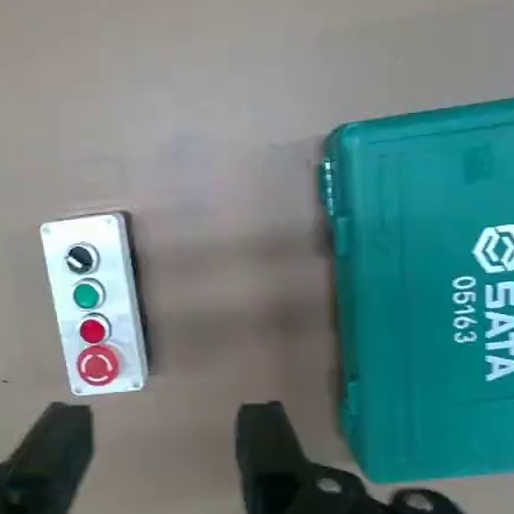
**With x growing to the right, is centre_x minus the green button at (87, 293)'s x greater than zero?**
yes

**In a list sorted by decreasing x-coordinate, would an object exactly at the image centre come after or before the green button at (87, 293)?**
before

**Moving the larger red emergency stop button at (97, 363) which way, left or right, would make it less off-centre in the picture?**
right

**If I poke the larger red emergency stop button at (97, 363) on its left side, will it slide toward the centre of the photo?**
yes

